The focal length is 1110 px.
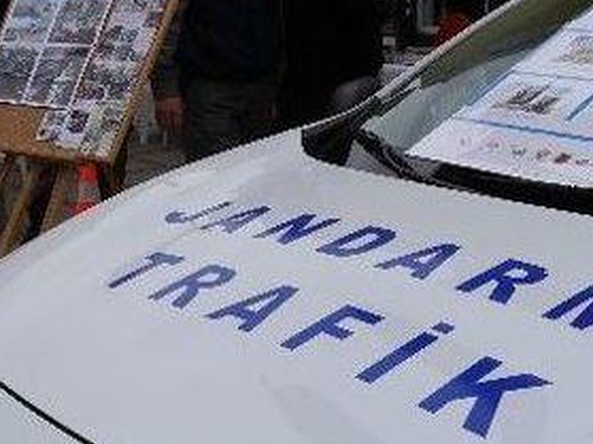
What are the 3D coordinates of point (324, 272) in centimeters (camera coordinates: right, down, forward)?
(4, 8, 178)

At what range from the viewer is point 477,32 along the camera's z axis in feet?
9.10

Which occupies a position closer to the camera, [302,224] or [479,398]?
[479,398]

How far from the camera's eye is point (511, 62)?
7.93 ft

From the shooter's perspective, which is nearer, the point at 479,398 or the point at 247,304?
the point at 479,398

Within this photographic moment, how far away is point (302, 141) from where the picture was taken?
256 centimetres

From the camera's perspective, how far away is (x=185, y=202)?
7.36 ft

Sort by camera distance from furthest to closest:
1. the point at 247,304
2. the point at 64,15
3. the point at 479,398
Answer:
the point at 64,15 → the point at 247,304 → the point at 479,398

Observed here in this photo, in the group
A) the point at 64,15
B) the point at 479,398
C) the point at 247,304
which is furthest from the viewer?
the point at 64,15

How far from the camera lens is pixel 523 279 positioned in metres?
1.66

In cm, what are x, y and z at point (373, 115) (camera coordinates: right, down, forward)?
(18, -25, 258)

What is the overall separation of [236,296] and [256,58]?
2698mm

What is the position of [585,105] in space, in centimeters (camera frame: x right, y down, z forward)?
(53, -22, 209)

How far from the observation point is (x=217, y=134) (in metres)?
4.39

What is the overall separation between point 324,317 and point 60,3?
2907 millimetres

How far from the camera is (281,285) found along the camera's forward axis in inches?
69.1

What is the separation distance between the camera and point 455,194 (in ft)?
6.69

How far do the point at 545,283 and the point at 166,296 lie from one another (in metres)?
0.58

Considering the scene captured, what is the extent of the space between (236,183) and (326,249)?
0.50 metres

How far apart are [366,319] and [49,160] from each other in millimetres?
2586

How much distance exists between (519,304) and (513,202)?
405 millimetres

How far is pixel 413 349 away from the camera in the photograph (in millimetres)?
1510
